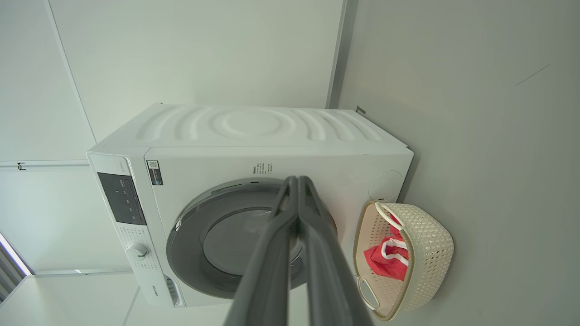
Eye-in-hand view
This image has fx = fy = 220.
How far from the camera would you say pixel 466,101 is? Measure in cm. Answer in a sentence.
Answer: In this image, the depth of pixel 466,101 is roughly 48.3 centimeters.
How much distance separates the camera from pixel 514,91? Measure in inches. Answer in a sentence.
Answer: The range from the camera to pixel 514,91 is 15.1 inches.
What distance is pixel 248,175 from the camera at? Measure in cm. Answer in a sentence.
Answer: Pixel 248,175 has a depth from the camera of 55.0 centimeters.
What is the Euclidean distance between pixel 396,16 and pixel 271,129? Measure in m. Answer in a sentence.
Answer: The distance separating pixel 396,16 and pixel 271,129 is roughly 0.554 meters.
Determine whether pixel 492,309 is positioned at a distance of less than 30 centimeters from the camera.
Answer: no
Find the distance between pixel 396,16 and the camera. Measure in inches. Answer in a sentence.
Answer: The estimated depth of pixel 396,16 from the camera is 27.5 inches.
